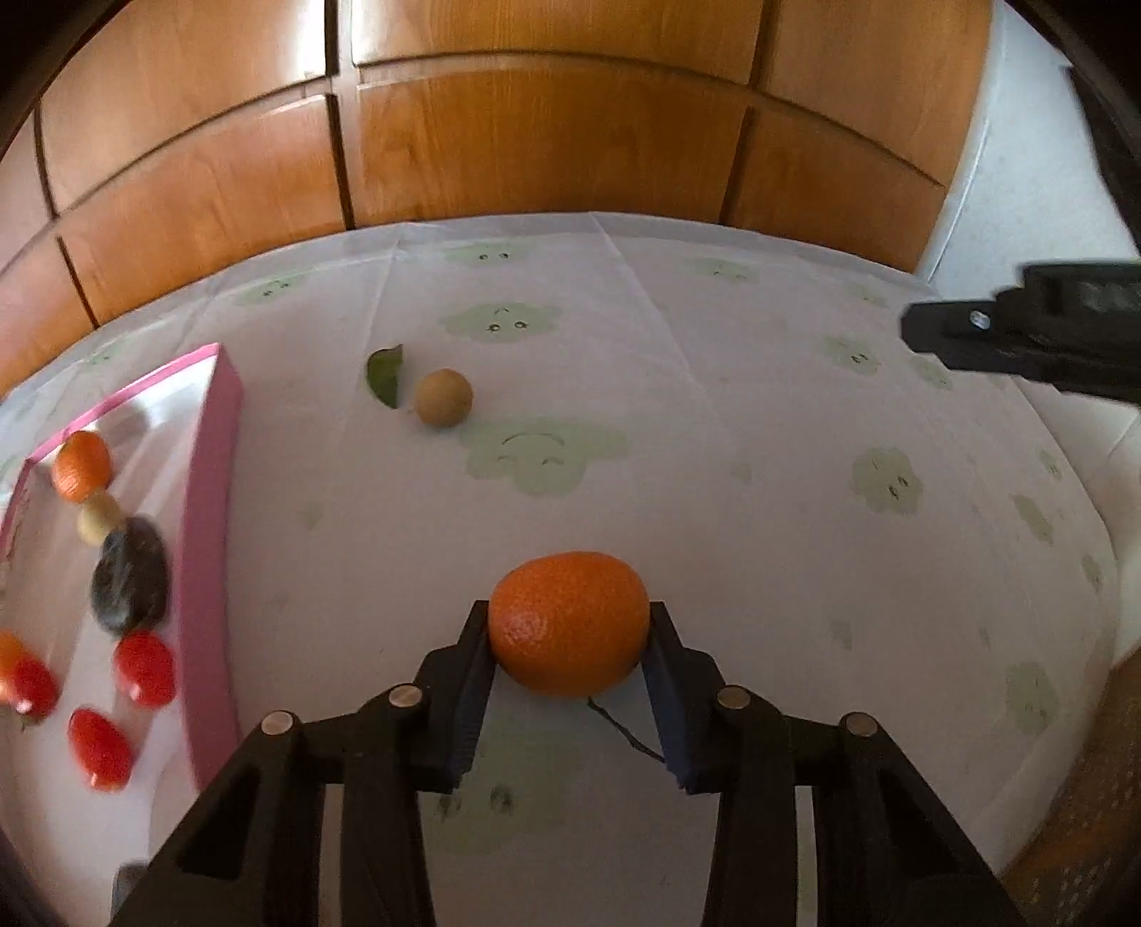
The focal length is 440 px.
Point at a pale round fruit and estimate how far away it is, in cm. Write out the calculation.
Location: (446, 393)
Edge pixels: (414, 398), (473, 398)
Size in pixels = 473 − 414 = 59 px
True size ≈ 2.4 cm
Distance = focal length × true size ÷ size in pixels = 440 × 2.4 ÷ 59 = 17.9 cm
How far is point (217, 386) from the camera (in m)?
0.149
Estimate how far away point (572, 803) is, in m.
0.101
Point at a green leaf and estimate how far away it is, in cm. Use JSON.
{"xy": [382, 371], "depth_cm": 18.6}
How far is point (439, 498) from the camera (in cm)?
15.8
